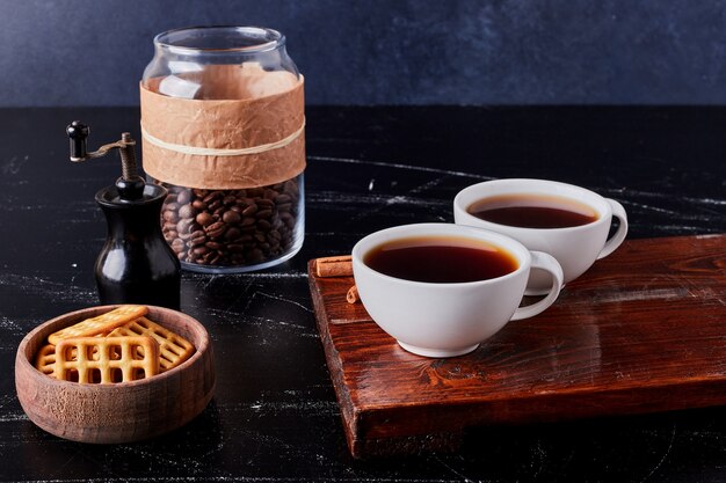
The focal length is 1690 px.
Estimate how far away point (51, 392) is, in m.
0.925
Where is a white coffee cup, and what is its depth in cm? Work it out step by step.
Pixel: (448, 300)
Edge pixels: (360, 295), (559, 291)
Span in pixels = √((559 - 360)² + (295 - 291)²) = 199 px
Actual span ≈ 11.3 cm
Distance = focal length × actual span / span in pixels = 1690 × 11.3 / 199 = 96.0 cm
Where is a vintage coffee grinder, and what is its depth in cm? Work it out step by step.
Pixel: (131, 232)
Edge pixels: (85, 125), (152, 304)
Span in pixels = √((152 - 85)² + (304 - 125)²) = 191 px
Actual span ≈ 12.0 cm
Distance = focal length × actual span / span in pixels = 1690 × 12.0 / 191 = 106.2 cm
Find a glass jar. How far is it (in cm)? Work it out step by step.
Pixel: (226, 145)
Edge pixels: (212, 27), (240, 270)
Span in pixels = √((240 - 212)² + (270 - 27)²) = 245 px
Actual span ≈ 17.0 cm
Distance = focal length × actual span / span in pixels = 1690 × 17.0 / 245 = 117.3 cm
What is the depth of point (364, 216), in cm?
133.0
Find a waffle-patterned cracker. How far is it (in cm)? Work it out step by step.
Pixel: (106, 359)
Edge pixels: (55, 361), (158, 357)
Span in pixels = √((158 - 55)² + (361 - 357)²) = 103 px
Actual span ≈ 5.7 cm
Distance = focal length × actual span / span in pixels = 1690 × 5.7 / 103 = 93.5 cm
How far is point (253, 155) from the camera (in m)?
1.160
